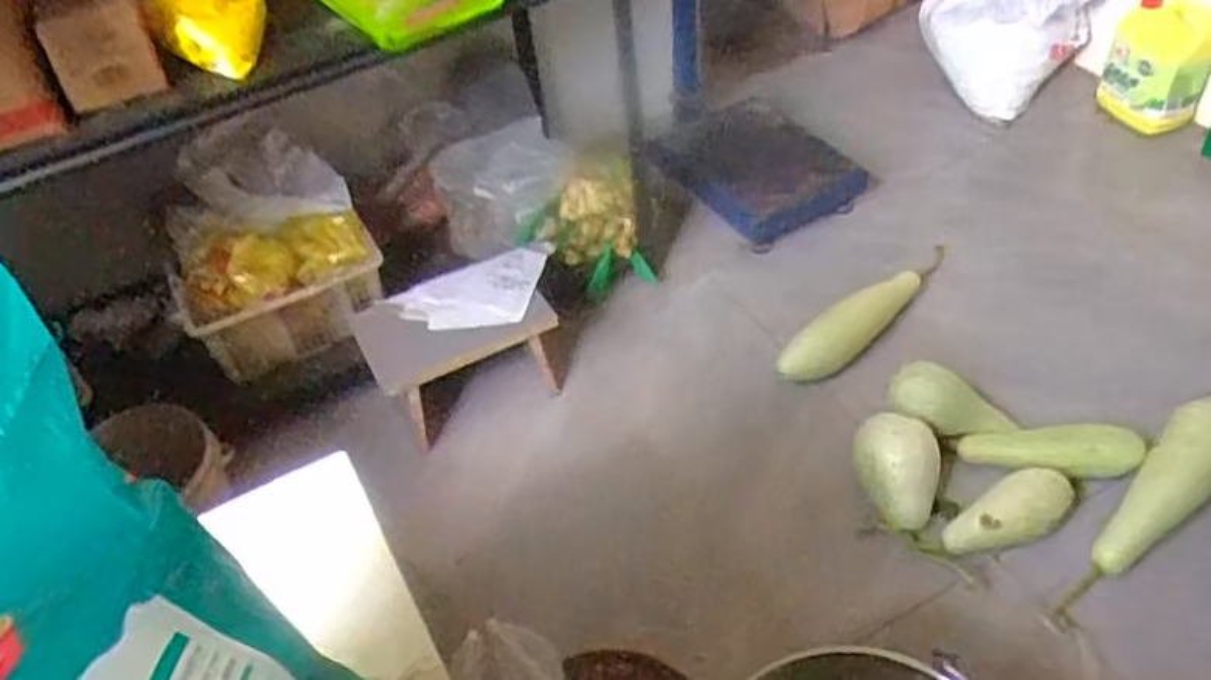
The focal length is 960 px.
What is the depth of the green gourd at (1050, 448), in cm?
169.3
